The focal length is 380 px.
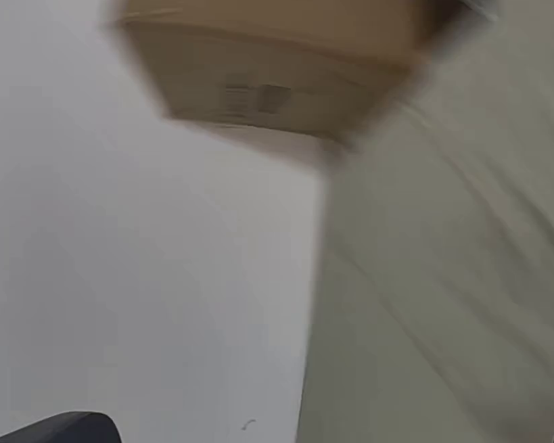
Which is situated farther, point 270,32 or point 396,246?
point 396,246

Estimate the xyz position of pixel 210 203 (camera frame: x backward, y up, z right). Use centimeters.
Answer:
(-112.1, 5.4, -19.7)

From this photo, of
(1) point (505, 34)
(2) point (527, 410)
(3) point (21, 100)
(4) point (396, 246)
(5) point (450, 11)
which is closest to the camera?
(2) point (527, 410)

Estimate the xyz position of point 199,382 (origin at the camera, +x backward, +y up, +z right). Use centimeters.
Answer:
(-111.5, -49.3, -25.0)

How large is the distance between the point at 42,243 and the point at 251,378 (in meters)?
0.77

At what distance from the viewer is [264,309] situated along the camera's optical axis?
114.0 cm

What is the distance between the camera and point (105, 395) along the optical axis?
1075 millimetres

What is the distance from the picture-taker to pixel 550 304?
0.29 metres

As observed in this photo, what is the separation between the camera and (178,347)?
110.7 centimetres

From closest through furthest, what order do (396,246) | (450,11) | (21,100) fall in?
1. (450,11)
2. (396,246)
3. (21,100)

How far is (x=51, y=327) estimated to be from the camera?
1052mm

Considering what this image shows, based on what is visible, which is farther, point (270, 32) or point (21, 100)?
point (21, 100)

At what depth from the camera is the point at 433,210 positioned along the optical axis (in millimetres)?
527

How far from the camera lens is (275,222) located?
45.15 inches

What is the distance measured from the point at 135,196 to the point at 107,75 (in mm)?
387

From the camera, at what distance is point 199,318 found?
3.661ft

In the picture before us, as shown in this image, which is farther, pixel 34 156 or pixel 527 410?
pixel 34 156

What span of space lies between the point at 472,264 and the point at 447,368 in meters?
0.14

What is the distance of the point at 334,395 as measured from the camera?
0.84 meters

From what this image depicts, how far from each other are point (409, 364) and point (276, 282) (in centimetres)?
64.8

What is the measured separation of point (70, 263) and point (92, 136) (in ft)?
1.24

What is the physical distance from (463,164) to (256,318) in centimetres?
83.2

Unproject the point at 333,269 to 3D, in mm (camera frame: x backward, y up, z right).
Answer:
(-995, -126, 148)
